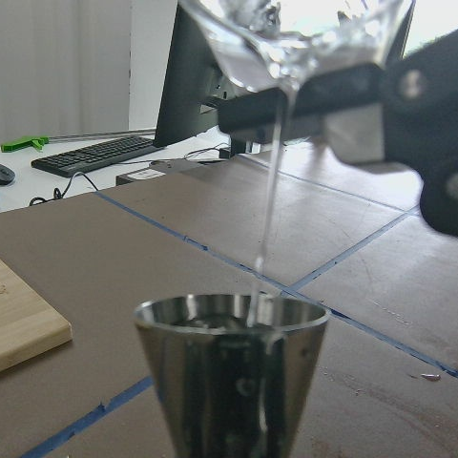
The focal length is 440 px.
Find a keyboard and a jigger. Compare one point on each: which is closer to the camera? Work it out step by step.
Keyboard: pixel (101, 155), depth: about 126.3 cm
Jigger: pixel (233, 381), depth: about 9.1 cm
Depths: 9.1 < 126.3
Closer: jigger
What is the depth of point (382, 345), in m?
0.442
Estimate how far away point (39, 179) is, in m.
1.097
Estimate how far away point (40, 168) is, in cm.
116.6
